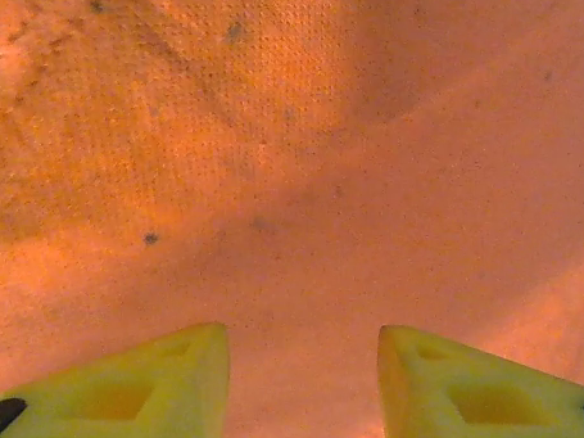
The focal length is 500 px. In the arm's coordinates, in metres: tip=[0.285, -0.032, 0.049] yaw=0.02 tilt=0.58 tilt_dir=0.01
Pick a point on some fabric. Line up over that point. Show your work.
Fabric: at (304, 104)
Going straight down, the gripper lands at: (213, 244)
Error right in the image ≈ 0.026 m
Error up in the image ≈ 0.031 m
Image right, in the arm's axes = (cos(yaw), sin(yaw)) = (cos(0.02), sin(0.02)) = (1.000, 0.020)
Image up, in the arm's axes = (-sin(yaw), cos(yaw)) = (-0.020, 1.000)
Move = error right * image right + error up * image up = 0.026 * (1.000, 0.020) + 0.031 * (-0.020, 1.000) = (0.025, 0.032) m
New position = tip + move = (0.285, -0.032) + (0.025, 0.032) = (0.310, 0.000) m
Length of the move = sqrt(0.025^2 + 0.032^2) = 0.041 m
Lined up to begin with (within 0.02 m)? 0.041 >= 0.02, so no
